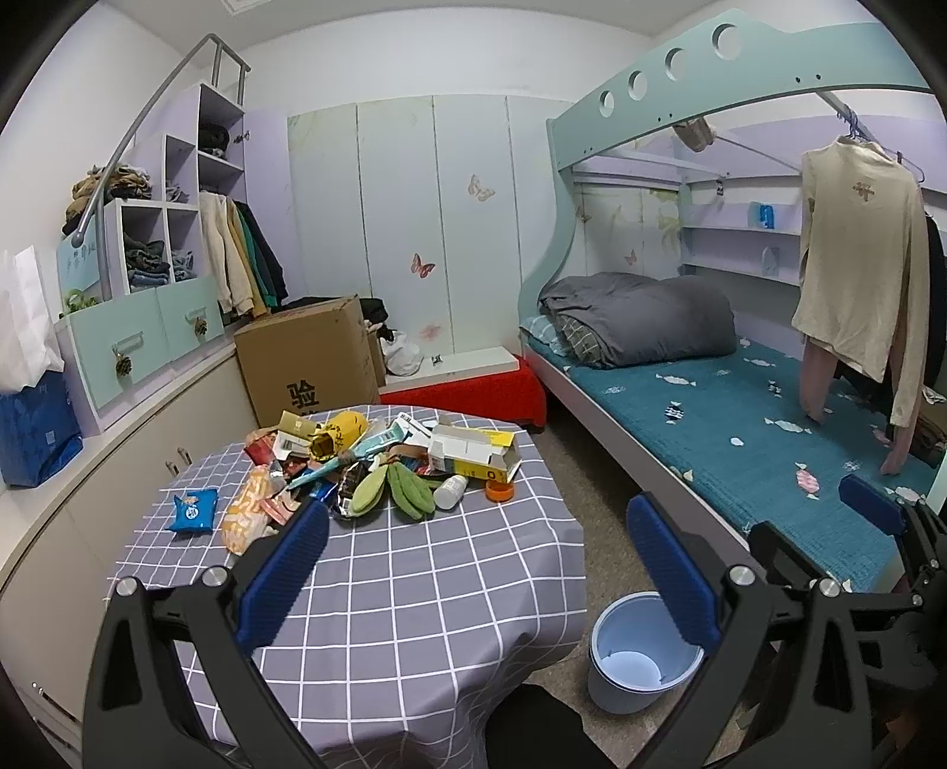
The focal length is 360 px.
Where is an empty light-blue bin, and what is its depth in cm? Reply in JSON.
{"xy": [640, 657], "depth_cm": 70.2}
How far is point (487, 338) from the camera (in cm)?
201.9
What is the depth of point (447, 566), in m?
0.298
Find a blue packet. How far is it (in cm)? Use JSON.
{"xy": [192, 512], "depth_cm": 34.3}
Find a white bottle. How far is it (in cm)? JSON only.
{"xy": [450, 491], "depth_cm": 36.3}
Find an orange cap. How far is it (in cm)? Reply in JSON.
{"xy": [501, 490], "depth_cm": 37.3}
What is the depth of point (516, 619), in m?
0.243
